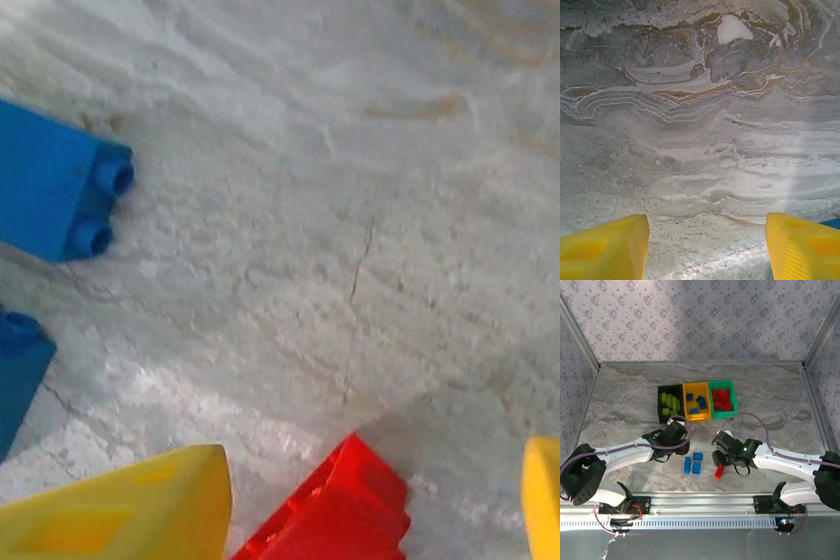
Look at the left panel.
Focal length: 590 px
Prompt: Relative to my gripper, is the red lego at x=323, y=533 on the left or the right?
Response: Left, judging by the image.

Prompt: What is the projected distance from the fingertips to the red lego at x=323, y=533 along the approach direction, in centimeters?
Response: 1.4 cm.

